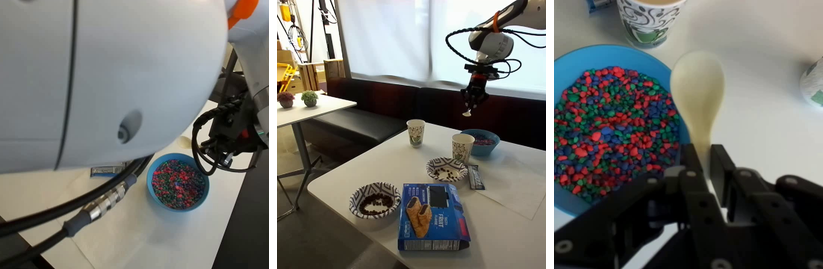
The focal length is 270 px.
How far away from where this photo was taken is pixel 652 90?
29.8 centimetres

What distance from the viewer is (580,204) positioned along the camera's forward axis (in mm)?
255

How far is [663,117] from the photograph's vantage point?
0.298m

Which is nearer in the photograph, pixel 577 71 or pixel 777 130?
pixel 577 71

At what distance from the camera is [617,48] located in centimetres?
27.5

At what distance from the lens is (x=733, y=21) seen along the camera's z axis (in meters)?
0.385

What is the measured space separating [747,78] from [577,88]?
217 mm

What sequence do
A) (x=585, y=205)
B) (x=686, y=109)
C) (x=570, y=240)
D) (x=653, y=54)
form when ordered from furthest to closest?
(x=653, y=54)
(x=585, y=205)
(x=686, y=109)
(x=570, y=240)

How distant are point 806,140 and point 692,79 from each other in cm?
25.1

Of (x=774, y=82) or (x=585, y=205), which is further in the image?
(x=774, y=82)

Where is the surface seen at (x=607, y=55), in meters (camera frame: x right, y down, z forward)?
(-0.086, -0.083, 0.281)

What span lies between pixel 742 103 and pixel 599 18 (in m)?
0.215

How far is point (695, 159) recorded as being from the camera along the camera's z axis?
0.150m

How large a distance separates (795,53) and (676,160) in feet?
0.774

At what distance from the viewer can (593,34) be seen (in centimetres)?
33.7

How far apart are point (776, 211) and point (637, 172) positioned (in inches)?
7.87

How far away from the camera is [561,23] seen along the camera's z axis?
1.079 feet

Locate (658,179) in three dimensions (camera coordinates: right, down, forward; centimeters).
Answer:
(-1.4, 2.0, 12.2)

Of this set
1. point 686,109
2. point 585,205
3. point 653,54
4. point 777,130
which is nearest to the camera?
point 686,109

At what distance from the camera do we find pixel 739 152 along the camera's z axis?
0.357 m

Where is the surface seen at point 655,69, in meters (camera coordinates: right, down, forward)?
(-0.036, -0.069, 0.291)

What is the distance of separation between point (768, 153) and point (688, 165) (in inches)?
9.64

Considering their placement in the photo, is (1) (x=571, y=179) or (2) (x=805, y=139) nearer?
(1) (x=571, y=179)
